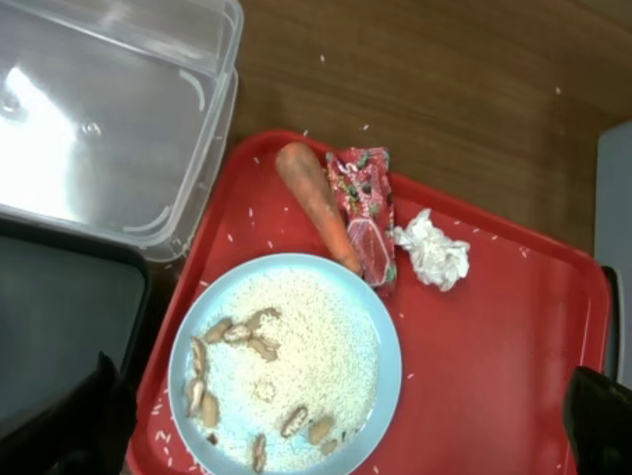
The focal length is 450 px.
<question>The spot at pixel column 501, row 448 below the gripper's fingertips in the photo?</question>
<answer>yes</answer>
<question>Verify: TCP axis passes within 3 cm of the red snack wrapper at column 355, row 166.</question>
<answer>no</answer>
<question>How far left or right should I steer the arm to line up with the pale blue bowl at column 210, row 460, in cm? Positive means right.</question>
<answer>-10.2</answer>
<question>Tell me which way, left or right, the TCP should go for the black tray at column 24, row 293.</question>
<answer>left</answer>
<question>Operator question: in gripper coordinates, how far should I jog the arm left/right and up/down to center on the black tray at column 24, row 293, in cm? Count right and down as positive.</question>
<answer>-23.4, 11.0</answer>
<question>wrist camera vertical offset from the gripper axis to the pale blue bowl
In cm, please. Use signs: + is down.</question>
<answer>22.7</answer>
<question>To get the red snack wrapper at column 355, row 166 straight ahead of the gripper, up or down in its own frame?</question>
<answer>down</answer>
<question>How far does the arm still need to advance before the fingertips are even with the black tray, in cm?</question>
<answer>19.9</answer>
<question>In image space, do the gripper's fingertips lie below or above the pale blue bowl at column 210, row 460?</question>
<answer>above</answer>
